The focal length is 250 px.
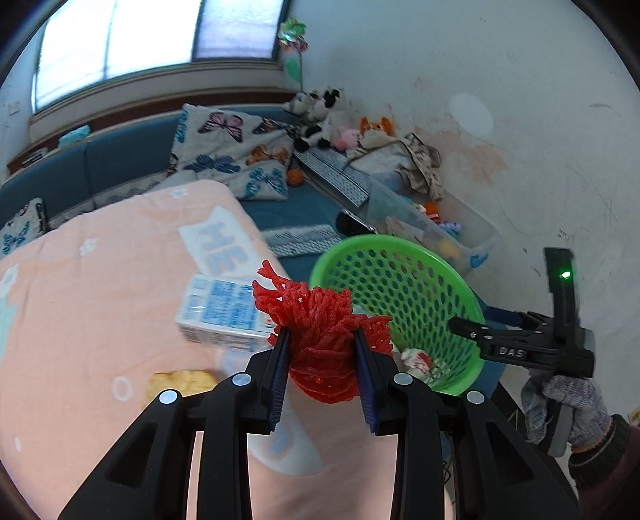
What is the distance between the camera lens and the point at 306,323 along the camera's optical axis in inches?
4.62

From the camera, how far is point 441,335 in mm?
390

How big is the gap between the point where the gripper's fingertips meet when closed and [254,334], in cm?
9.7

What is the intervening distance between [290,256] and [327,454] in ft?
2.17

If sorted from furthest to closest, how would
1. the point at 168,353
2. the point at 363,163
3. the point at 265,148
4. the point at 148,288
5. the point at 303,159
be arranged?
the point at 303,159
the point at 265,148
the point at 363,163
the point at 148,288
the point at 168,353

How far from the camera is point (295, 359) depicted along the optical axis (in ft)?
0.36

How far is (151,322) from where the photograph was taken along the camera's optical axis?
0.23 m

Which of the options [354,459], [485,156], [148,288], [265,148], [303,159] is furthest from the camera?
[303,159]

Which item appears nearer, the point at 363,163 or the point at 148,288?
the point at 148,288

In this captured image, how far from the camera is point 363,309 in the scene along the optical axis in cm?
48.5

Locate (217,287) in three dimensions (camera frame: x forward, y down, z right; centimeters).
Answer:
(23.4, 1.5, -10.3)

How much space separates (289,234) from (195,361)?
70.0 cm

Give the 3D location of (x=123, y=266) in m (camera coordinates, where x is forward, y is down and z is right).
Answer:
(0.272, -0.009, -0.281)

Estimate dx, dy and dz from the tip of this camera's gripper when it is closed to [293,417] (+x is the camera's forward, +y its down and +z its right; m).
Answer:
(0.067, 0.098, -0.023)

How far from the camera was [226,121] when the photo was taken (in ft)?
2.94

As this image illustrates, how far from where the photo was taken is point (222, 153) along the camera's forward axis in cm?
93.1

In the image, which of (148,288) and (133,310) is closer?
(133,310)

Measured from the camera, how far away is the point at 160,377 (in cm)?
17.6

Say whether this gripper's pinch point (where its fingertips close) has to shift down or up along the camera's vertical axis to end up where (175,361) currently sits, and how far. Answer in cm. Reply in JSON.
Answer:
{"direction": "down", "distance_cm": 5.6}

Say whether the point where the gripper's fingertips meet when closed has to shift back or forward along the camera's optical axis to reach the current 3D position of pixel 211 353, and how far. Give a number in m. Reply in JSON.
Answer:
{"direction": "forward", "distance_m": 0.095}

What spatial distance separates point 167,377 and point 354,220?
2.583 feet

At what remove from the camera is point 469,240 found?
79.9 cm

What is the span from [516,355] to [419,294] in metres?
0.29

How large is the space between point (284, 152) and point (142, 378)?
3.786 ft

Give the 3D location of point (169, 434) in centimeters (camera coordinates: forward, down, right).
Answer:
(4.5, 4.3, -3.9)

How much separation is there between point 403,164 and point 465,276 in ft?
1.66

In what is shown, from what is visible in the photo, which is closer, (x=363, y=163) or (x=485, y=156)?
(x=485, y=156)
